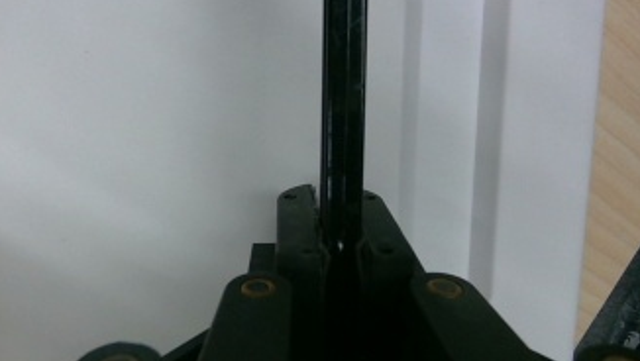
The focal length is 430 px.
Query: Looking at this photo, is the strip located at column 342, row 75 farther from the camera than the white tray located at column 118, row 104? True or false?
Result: False
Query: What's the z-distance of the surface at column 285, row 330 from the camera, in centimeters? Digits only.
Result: 6.3
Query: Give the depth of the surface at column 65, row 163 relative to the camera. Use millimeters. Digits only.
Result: 130
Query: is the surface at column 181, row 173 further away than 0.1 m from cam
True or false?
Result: True
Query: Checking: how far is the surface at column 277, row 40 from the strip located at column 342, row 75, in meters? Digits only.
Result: 0.067
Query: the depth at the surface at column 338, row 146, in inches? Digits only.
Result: 3.4
